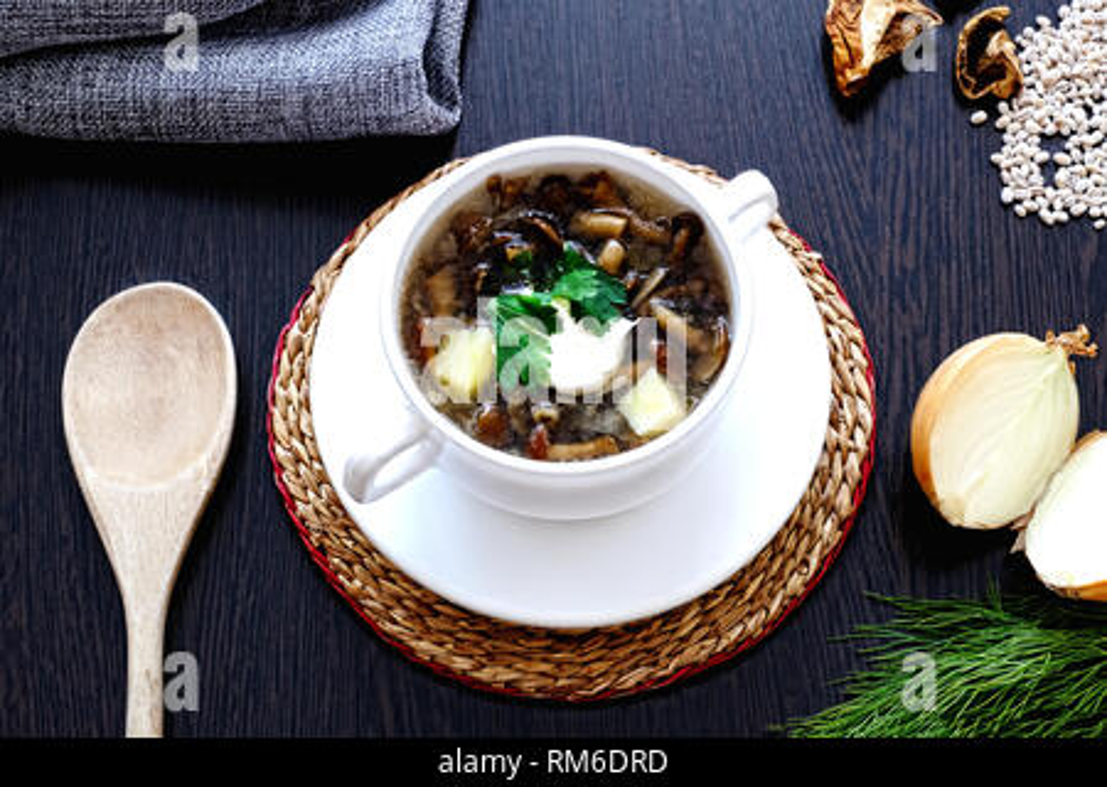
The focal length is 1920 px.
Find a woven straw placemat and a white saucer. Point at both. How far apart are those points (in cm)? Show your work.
Woven straw placemat: pixel (603, 645), depth ≈ 67.3 cm
White saucer: pixel (601, 547), depth ≈ 64.4 cm
Offset across the image ≈ 3.7 cm
Depth offset = 67.3 - 64.4 = 2.9 cm
Straight-line distance = √(offset across the image² + depth offset²) = √(3.7² + 2.9²) = 4.7 cm
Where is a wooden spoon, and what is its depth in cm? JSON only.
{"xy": [146, 451], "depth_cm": 69.4}
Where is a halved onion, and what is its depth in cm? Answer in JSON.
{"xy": [997, 426], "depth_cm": 69.3}
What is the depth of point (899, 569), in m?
0.703
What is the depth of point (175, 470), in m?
0.693
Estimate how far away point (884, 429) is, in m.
0.717
